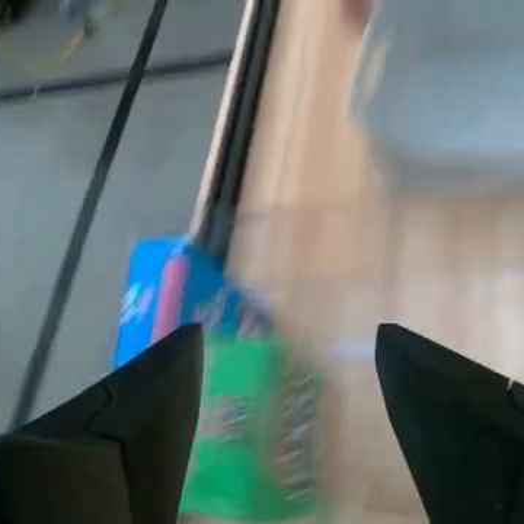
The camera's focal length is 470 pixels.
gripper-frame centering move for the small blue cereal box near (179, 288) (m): left: 0.04, down: 0.03
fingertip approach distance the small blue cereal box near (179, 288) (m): 0.11
